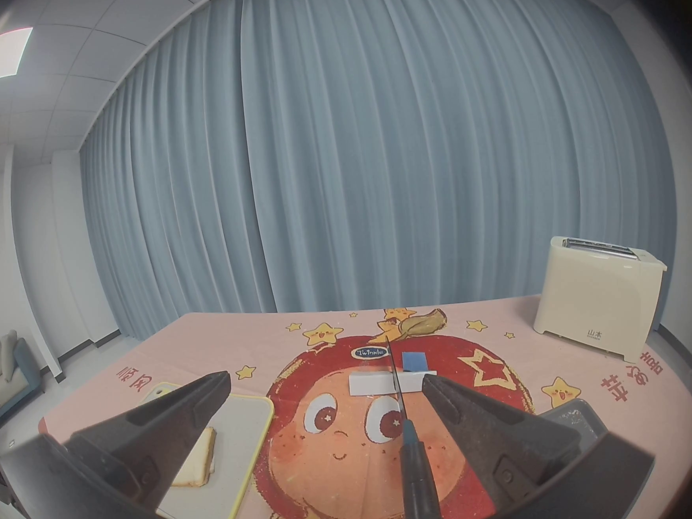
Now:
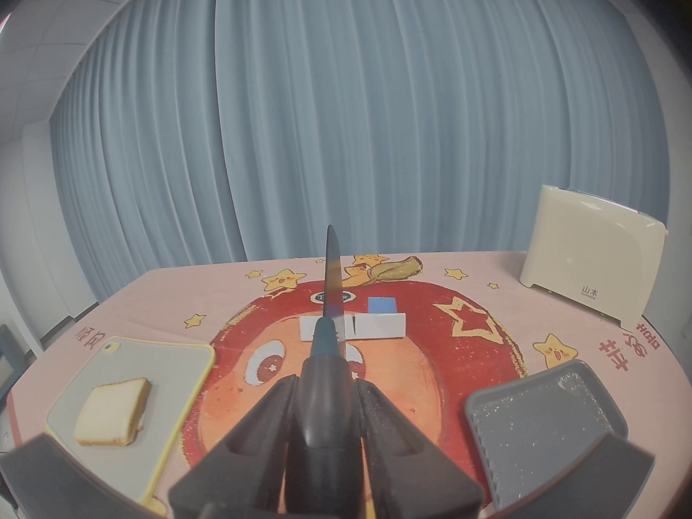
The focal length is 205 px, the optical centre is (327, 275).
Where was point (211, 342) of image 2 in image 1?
[267, 394]
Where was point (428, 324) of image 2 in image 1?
[453, 376]
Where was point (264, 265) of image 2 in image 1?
[301, 318]
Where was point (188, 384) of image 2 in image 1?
[253, 432]
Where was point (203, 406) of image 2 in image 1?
[270, 451]
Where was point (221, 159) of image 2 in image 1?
[251, 208]
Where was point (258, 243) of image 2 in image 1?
[287, 290]
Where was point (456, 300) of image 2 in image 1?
[477, 352]
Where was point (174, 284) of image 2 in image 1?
[217, 333]
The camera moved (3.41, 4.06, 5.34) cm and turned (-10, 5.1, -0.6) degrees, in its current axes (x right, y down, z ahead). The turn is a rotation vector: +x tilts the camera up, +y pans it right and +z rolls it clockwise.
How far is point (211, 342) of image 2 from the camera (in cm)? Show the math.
In image 1: (267, 394)
Lens distortion: too large to triangulate
Depth by eye ~ 23.5 cm
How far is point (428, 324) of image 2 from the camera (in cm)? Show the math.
In image 1: (453, 376)
Lens distortion: too large to triangulate
Depth by eye ~ 22.4 cm
